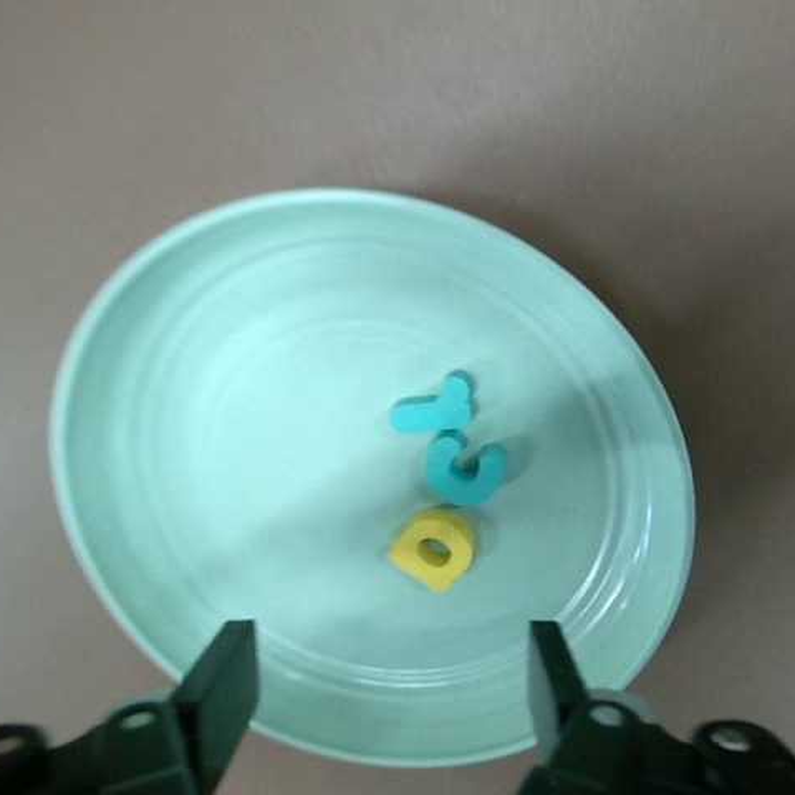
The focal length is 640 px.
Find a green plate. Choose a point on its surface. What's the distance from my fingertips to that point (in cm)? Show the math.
Where the fingertips would meet: pixel (392, 647), depth ≈ 16.4 cm
Green plate: pixel (237, 479), depth ≈ 21.7 cm
Ahead = object depth - fingertip depth = 21.7 - 16.4 = 5.3 cm
Right of the fingertips ≈ -5.6 cm
Down from the fingertips ≈ -3.7 cm
Distance = √(ahead² + right² + down²) = √(5.3² + (-5.6)² + (-3.7)²) = 8.6 cm
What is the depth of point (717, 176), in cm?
17.0
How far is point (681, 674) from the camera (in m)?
0.225
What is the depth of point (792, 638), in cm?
21.4
